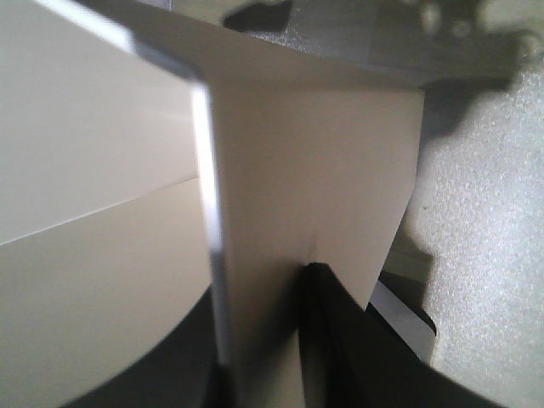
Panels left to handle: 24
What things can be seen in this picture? Pale flat panels, a dark gripper, a speckled grey surface, shadows
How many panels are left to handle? 24 panels
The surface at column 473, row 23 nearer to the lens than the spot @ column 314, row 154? no
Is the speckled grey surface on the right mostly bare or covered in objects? Mostly bare
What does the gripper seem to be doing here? Handling or reaching around a pale panel
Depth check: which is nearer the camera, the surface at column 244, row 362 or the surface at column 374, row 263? the surface at column 244, row 362
